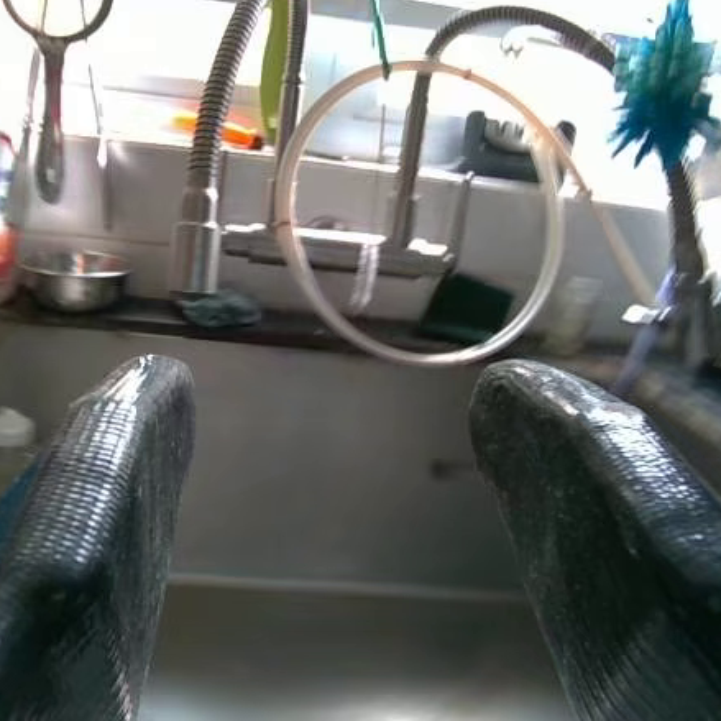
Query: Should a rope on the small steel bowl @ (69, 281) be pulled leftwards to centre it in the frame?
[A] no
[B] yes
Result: A
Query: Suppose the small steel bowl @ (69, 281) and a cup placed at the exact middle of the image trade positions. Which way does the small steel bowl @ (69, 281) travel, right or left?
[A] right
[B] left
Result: A
